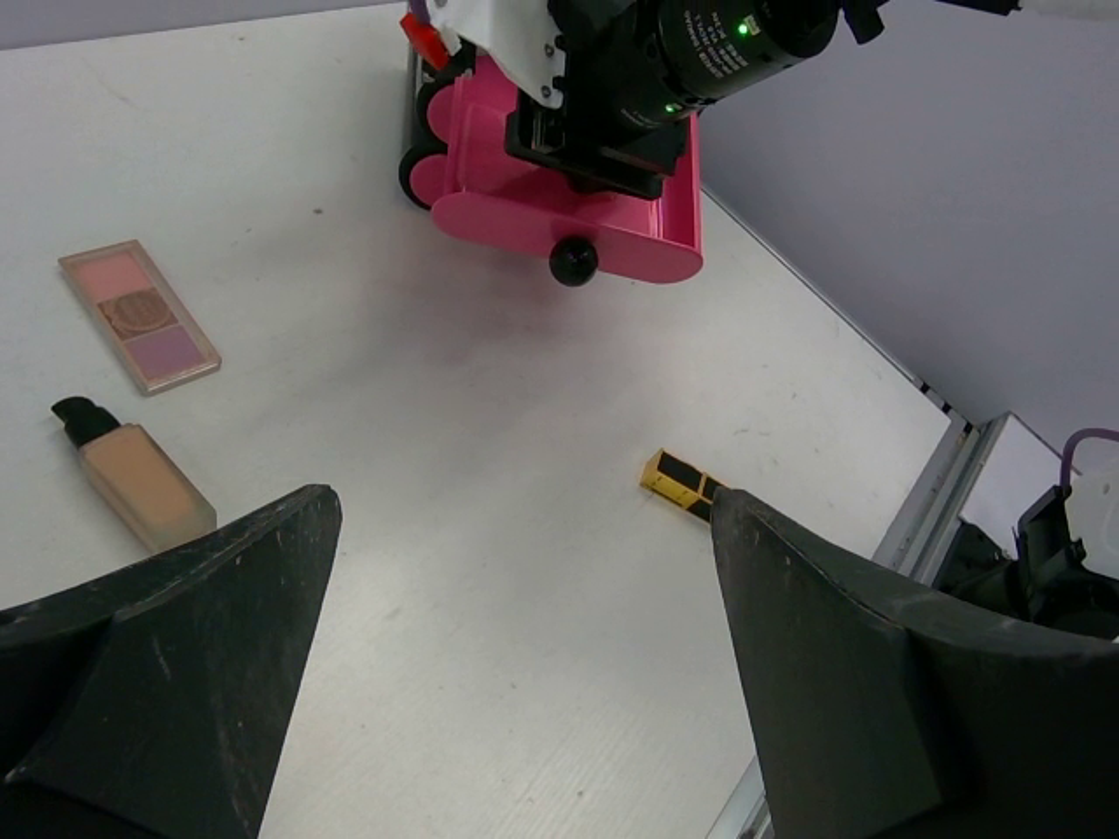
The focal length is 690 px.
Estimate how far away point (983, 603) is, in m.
0.492
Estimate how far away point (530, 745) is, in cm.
37.0
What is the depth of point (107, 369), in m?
0.391
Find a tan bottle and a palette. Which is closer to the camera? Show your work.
Tan bottle: at (130, 471), depth ~ 33.8 cm
Palette: at (145, 322), depth ~ 40.9 cm
Compare the depths: 33.8 < 40.9
Closer to the camera: tan bottle
